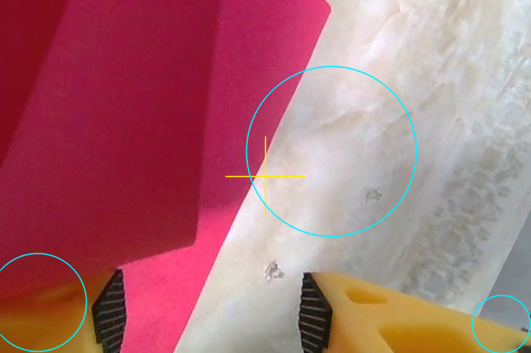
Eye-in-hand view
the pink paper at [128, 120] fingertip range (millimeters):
39
